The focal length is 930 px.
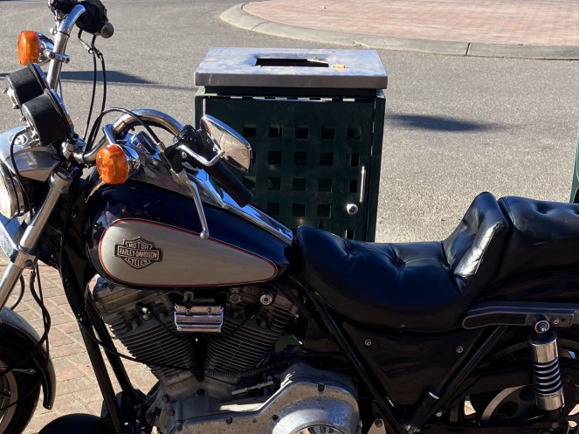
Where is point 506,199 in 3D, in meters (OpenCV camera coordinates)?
(0.73, -0.06, 3.15)

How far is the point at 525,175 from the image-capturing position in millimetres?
7273

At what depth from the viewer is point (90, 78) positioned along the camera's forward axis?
10.6m

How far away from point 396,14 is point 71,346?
41.8ft

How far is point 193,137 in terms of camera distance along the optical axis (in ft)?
8.67

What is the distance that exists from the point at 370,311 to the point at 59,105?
1142 mm

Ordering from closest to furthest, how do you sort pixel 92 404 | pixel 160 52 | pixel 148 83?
pixel 92 404 → pixel 148 83 → pixel 160 52

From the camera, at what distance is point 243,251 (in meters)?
2.81

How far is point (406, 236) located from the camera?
5.97 m

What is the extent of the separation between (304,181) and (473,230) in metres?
1.24

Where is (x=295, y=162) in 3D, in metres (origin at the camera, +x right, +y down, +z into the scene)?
(0.03, -0.24, 4.19)

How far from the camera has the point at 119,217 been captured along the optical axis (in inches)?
107

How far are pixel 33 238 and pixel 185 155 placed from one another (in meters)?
0.54

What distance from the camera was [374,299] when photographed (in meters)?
2.92

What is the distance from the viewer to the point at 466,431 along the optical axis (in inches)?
125

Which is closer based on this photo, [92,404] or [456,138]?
[92,404]

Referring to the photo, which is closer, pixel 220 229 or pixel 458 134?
pixel 220 229

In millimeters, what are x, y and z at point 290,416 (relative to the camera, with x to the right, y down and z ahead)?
(3, 634, 2926)

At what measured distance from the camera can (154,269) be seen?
2.74 m

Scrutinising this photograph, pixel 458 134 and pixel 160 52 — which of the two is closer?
pixel 458 134

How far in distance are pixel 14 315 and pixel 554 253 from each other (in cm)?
182

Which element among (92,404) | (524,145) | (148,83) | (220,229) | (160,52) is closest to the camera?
(220,229)

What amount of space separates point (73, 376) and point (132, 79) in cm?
655
